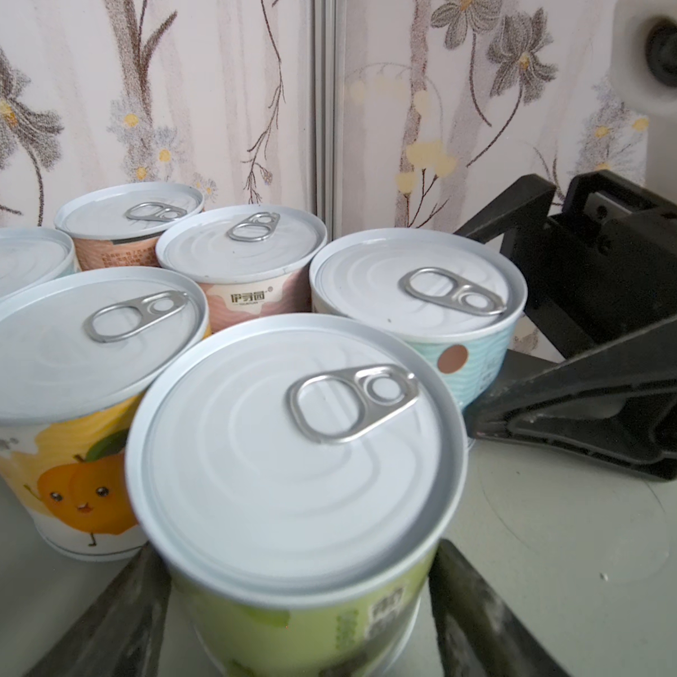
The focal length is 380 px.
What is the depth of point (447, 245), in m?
0.15
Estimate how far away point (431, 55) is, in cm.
58.1
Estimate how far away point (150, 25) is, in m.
0.42
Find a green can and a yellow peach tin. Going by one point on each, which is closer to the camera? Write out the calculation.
Green can: at (296, 455), depth: about 7.9 cm
Yellow peach tin: at (48, 370), depth: about 10.2 cm
Depths: 7.9 < 10.2
Closer: green can
